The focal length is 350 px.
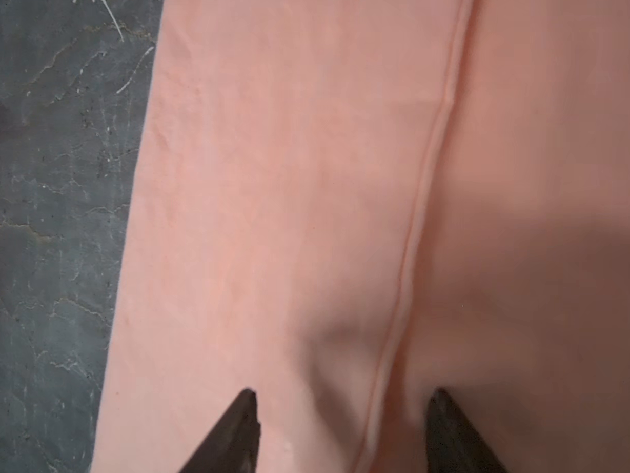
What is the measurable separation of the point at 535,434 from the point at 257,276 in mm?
90

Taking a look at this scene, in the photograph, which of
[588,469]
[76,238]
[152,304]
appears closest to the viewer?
[588,469]

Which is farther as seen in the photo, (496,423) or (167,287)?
(167,287)

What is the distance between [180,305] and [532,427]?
0.419ft

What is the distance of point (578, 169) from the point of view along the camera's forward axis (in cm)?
7.2

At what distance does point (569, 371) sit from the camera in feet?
0.251

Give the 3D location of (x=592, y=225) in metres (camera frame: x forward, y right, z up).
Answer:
(0.072, 0.063, 0.002)

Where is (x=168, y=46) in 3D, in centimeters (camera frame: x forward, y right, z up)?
(15.1, -6.3, 7.8)

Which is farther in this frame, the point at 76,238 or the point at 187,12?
the point at 76,238

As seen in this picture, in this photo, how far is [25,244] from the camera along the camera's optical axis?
0.234 meters

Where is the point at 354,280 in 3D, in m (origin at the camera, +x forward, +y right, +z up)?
(0.104, 0.012, -0.012)

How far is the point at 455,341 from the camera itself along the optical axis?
3.55 inches

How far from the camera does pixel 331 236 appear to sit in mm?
108

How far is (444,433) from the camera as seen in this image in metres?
0.080

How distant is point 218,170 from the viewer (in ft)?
0.438

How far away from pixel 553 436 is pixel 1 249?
1.046ft

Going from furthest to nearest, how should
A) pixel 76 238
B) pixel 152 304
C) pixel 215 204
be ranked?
pixel 76 238 > pixel 152 304 > pixel 215 204

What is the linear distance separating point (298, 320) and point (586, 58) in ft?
0.336

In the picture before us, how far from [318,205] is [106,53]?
0.491 feet

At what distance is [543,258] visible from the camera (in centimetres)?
7.8

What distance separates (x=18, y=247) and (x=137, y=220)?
0.426 feet

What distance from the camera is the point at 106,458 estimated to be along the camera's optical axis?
189mm

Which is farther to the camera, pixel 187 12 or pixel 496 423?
pixel 187 12
